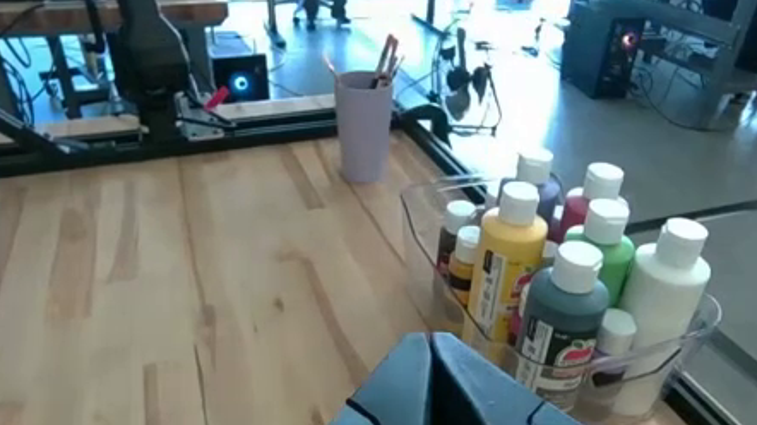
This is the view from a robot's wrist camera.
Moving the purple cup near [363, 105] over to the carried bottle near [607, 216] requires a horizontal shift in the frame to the right.
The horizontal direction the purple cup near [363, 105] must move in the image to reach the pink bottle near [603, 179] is right.
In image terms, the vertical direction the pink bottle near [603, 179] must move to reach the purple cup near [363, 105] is up.
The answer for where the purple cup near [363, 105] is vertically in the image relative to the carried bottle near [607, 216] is up.
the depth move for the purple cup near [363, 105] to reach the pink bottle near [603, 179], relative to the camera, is closer
